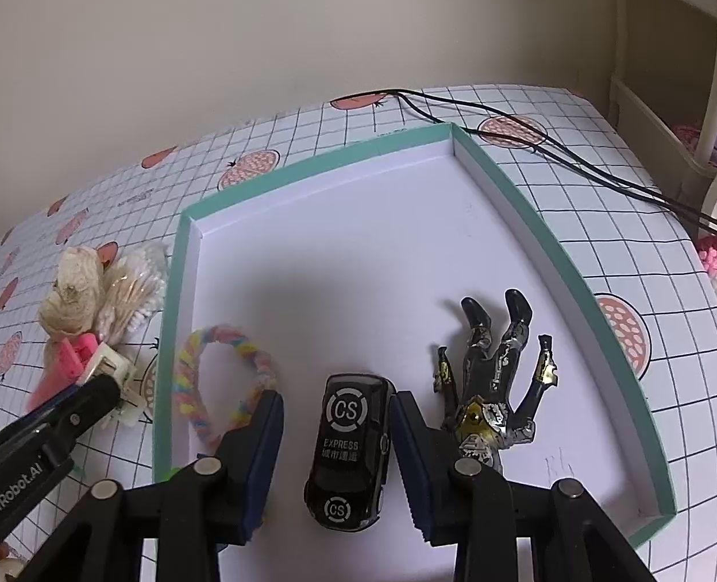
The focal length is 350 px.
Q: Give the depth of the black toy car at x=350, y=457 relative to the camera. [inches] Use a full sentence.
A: The camera is separated from the black toy car at x=350, y=457 by 5.0 inches.
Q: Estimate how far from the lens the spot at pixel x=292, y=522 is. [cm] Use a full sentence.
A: From the lens, the spot at pixel x=292, y=522 is about 13.9 centimetres away.
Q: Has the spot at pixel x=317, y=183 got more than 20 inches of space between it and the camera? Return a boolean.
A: False
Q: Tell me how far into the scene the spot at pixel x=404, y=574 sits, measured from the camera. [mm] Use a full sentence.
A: The spot at pixel x=404, y=574 is at a depth of 116 millimetres.
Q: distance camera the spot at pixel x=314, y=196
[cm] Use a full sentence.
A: The distance from the camera to the spot at pixel x=314, y=196 is 26.8 centimetres.
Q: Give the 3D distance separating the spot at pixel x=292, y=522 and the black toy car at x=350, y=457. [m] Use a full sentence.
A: The real-world distance between the spot at pixel x=292, y=522 and the black toy car at x=350, y=457 is approximately 0.053 metres.
